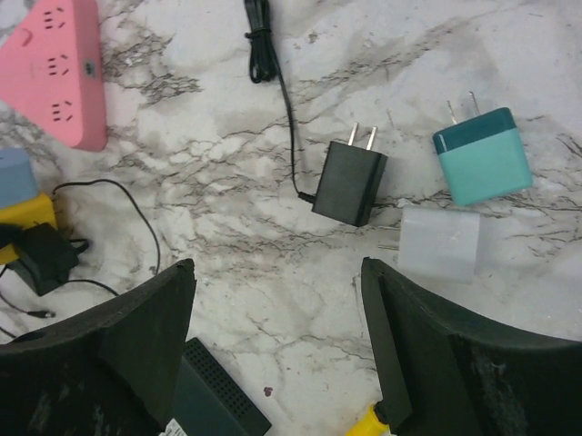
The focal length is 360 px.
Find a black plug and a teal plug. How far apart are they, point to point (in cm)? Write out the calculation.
Black plug: at (352, 173), depth: about 22.3 cm
Teal plug: at (482, 154), depth: about 19.0 cm
Offset in the image plane: about 6.5 cm
Depth offset = 22.3 - 19.0 = 3.3 cm
Distance = sqrt(offset in the image plane^2 + depth offset^2) = sqrt(6.5^2 + 3.3^2) = 7.3 cm
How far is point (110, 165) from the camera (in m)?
0.35
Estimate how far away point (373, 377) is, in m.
0.25
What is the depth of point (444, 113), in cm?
22.1
